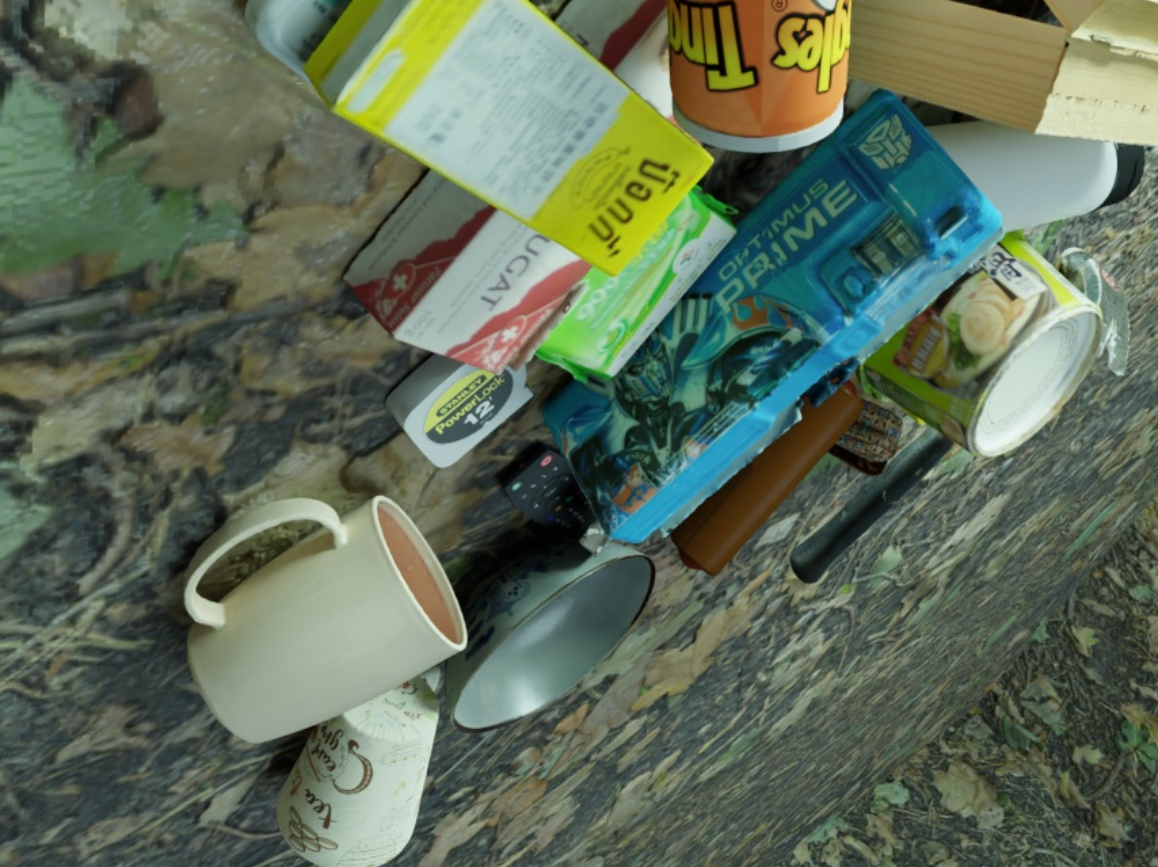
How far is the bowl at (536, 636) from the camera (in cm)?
76.3
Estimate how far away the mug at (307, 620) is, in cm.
56.3
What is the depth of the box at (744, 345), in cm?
62.2
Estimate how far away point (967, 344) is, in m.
0.737
